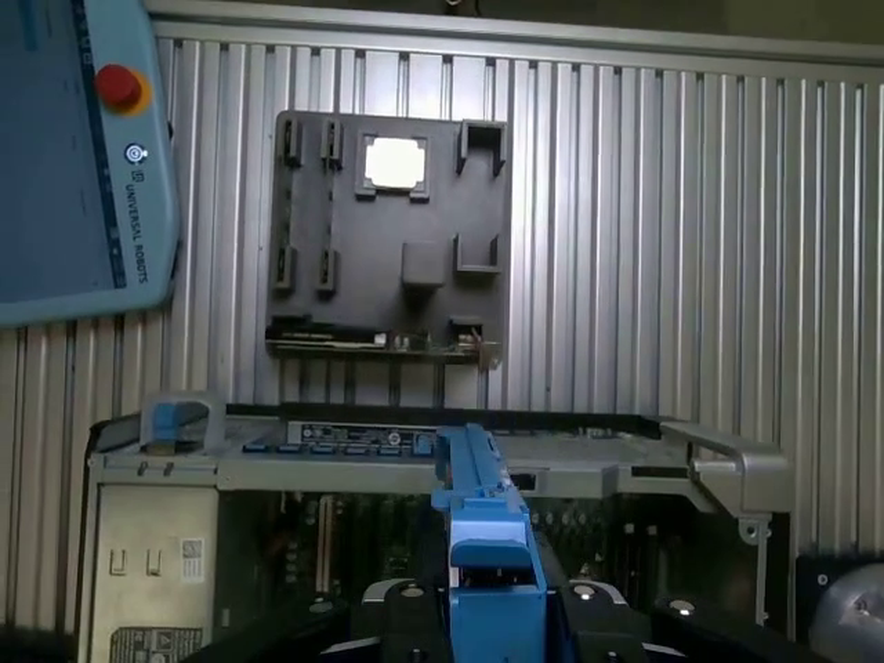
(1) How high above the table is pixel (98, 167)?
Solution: 3.0 cm
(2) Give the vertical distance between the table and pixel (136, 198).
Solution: 3.3 cm
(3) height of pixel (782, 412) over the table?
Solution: 0.0 cm
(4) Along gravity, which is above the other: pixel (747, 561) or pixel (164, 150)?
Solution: Pixel (747, 561)
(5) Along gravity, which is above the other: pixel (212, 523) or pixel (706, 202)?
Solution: Pixel (212, 523)
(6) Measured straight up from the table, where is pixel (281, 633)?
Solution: 38.9 cm
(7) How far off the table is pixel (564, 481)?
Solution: 16.2 cm
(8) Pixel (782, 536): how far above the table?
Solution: 16.3 cm
